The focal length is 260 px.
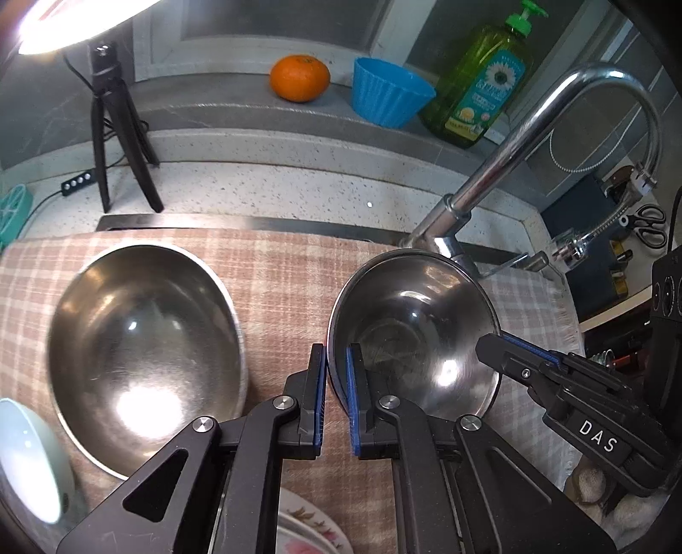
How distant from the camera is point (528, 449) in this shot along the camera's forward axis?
22.2 centimetres

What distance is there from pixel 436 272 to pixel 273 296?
13.3 centimetres

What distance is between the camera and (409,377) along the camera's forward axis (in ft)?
0.513

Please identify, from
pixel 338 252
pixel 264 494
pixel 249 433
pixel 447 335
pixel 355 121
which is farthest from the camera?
pixel 355 121

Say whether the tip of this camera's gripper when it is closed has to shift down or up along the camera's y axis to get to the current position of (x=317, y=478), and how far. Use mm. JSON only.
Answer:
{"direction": "down", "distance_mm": 119}

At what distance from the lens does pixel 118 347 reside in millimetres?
135

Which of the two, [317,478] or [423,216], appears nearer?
[317,478]

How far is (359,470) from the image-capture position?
17.6 cm

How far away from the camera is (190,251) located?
21.4 cm

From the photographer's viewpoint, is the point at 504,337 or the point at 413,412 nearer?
the point at 413,412

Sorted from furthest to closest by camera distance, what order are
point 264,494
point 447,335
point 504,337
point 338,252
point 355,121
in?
point 355,121, point 338,252, point 447,335, point 504,337, point 264,494

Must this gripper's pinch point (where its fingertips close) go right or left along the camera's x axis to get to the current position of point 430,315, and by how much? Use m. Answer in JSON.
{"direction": "right", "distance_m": 0.064}

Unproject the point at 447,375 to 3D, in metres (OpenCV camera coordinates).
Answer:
(0.074, 0.061, 0.155)

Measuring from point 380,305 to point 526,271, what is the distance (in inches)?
13.17

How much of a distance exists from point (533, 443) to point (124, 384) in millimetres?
456

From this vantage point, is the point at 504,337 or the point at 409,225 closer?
the point at 504,337

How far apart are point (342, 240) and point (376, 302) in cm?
11.5

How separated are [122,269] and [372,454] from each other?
0.575ft

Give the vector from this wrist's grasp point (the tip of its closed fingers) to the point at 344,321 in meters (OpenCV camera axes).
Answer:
(0.004, -0.014, 0.008)

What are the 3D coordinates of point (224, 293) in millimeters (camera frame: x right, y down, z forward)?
(-62, 6, 135)

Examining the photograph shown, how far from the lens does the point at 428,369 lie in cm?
15.9

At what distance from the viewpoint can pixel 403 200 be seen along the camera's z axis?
366 millimetres

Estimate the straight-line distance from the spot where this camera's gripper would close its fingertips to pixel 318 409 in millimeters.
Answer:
52

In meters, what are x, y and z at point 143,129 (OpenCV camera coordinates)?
(-0.229, -0.182, 0.207)

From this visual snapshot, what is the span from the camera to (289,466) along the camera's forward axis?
16.2 cm

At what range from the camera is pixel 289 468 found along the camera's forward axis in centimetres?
16.1

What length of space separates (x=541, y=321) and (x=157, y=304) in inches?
18.55
